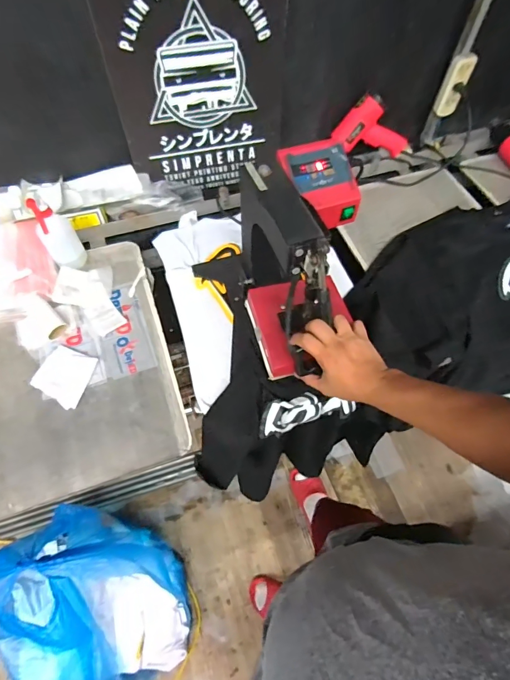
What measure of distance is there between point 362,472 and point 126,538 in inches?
34.56

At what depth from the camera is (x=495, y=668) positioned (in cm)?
18.5

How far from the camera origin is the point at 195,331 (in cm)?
84.4

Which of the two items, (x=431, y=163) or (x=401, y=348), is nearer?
(x=401, y=348)

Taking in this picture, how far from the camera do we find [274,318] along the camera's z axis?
0.647 m

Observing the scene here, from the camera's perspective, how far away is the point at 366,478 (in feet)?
4.742

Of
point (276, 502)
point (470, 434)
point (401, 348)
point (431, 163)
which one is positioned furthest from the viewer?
point (276, 502)

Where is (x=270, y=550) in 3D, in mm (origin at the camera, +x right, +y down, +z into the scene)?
(56, 741, 1319)

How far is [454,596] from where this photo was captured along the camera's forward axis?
9.19 inches

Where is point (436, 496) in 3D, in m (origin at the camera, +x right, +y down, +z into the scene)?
(0.675, 0.584, 1.399)

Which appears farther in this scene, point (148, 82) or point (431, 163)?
point (431, 163)

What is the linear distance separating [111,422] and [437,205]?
99.9 centimetres

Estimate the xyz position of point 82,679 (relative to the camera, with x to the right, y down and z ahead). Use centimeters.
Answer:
(-45.8, 90.3, 99.9)

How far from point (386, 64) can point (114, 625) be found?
5.569 feet

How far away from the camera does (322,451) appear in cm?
116.3

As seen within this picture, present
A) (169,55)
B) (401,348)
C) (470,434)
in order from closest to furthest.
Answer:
(470,434) → (401,348) → (169,55)

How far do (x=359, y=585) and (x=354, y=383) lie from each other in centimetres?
25.1

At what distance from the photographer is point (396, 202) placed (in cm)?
106.9

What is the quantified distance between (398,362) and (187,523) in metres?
1.029

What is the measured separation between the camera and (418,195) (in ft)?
3.532

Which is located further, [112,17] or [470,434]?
[112,17]

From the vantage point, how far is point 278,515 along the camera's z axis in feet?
4.510

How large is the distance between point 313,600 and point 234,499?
1.126 meters
